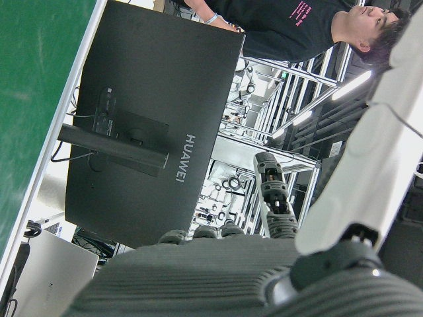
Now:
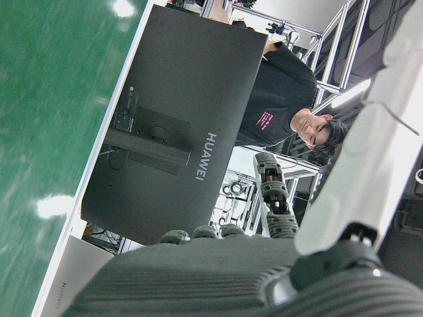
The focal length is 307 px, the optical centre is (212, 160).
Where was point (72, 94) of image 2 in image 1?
out of view
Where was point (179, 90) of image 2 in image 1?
[157, 92]
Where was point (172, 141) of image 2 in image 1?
[152, 143]
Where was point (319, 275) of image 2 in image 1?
on the gripper
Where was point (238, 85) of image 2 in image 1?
[215, 86]
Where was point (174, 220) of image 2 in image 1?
[156, 221]
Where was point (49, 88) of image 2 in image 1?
out of view
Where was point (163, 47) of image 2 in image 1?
[139, 48]
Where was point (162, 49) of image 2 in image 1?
[139, 50]
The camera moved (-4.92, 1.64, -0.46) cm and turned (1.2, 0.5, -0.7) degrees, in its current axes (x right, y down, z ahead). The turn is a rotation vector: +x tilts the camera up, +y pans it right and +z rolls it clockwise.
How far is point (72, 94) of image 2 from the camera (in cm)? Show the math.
Same point in image 1: out of view, so can't triangulate
Depth ≈ 20.9 cm
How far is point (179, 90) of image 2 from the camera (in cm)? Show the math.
Same point in image 1: (157, 92)
Lens distortion: small
Without the rotation = (157, 92) rotated by (-1.2, -0.5, 0.7) degrees = (155, 98)
Parallax in x = 155 - 179 = -24 px
Pixels from centre = 155 - 212 = -57 px
Depth = (focal length · move right - pixels from centre · move ahead) / parallax = (307 · (-4.92) - (-57) · (-0.46)) / (-24) = (-1510.44 - 26.22) / (-24) = -1536.66 / (-24) = 64.0 cm
